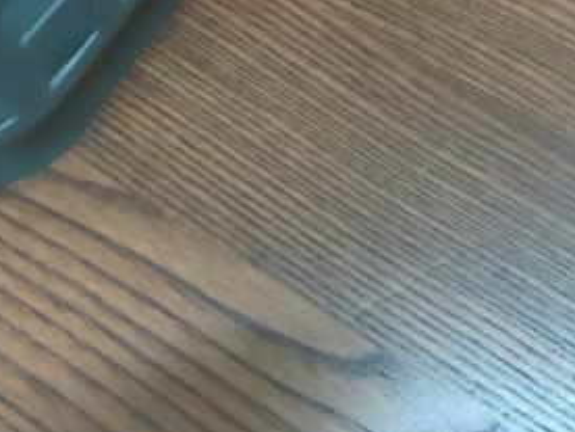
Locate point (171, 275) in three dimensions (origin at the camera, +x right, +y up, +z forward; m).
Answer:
(-0.034, -0.018, 0.203)

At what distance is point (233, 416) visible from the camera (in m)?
0.189

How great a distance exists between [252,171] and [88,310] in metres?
0.064

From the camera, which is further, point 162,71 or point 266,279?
point 162,71

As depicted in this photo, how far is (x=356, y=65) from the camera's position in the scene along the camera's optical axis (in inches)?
8.84

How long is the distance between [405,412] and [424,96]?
10.0cm

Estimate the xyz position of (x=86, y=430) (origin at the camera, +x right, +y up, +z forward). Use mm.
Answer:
(-56, -60, 189)

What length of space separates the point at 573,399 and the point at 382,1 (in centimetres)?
14.3

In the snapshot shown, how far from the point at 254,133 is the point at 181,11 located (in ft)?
0.175

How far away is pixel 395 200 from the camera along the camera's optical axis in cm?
20.8

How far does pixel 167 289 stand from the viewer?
0.201 meters

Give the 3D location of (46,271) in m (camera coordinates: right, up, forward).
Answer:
(-0.072, -0.017, 0.205)

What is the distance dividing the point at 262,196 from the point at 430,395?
3.05 inches

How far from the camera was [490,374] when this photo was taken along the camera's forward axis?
0.620 feet

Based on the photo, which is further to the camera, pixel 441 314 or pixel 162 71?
pixel 162 71

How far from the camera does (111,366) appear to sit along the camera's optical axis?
0.195 m

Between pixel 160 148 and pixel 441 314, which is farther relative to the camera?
pixel 160 148

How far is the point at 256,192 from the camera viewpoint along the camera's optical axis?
211 millimetres

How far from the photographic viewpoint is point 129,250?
20.6 centimetres

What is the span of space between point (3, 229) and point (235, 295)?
75 millimetres

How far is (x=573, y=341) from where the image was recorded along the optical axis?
0.191m
